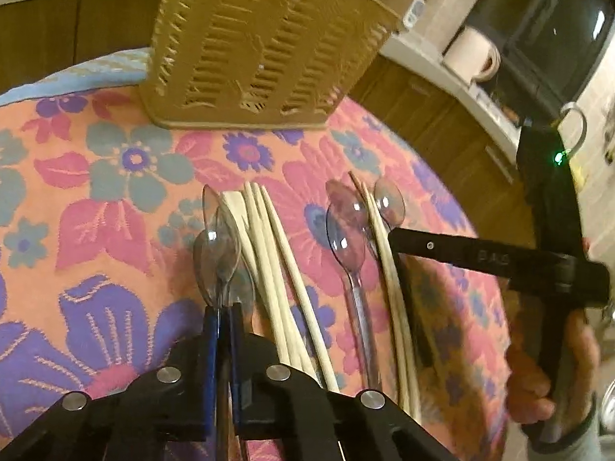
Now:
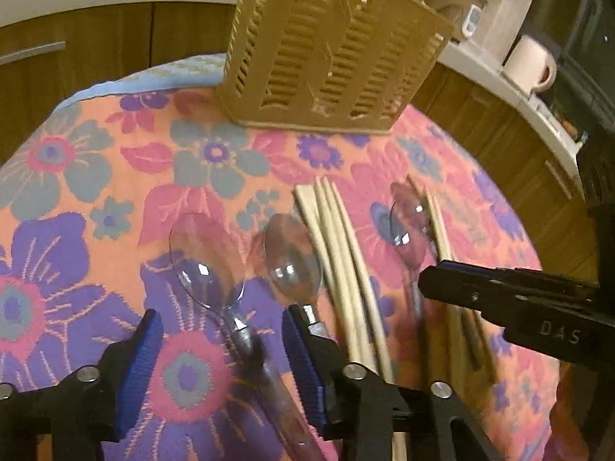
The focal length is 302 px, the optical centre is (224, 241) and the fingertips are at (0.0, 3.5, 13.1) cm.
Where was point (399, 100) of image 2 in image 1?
[336, 93]
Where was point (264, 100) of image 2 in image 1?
[188, 98]
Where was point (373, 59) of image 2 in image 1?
[310, 51]
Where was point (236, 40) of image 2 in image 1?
[160, 34]
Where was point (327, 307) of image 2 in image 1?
[261, 324]
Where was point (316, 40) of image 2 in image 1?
[247, 32]
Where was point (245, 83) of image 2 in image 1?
[167, 80]
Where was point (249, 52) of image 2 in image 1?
[173, 47]
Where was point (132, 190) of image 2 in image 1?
[46, 209]
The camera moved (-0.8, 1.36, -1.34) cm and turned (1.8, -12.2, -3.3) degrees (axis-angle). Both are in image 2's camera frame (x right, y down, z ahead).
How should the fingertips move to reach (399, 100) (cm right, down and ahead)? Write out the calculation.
In image 1: (336, 93)
Lens distortion: too large to triangulate
Estimated depth ≈ 23.4 cm
Right of the camera ≈ 17.1 cm
Down from the camera ≈ -13.6 cm
Offset = (right, down, depth) − fingertips = (17.1, -13.6, 23.4) − (0.0, 3.5, 13.1) = (17.1, -17.1, 10.3) cm
Between the fingers? no
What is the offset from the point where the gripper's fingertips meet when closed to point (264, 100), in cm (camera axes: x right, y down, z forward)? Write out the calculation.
In image 1: (188, 98)
Lens distortion: too large to triangulate
Estimated depth ≈ 20.9 cm
Right of the camera ≈ 3.0 cm
Down from the camera ≈ -10.6 cm
Offset = (right, down, depth) − fingertips = (3.0, -10.6, 20.9) − (0.0, 3.5, 13.1) = (3.0, -14.1, 7.8) cm
Between the fingers? no
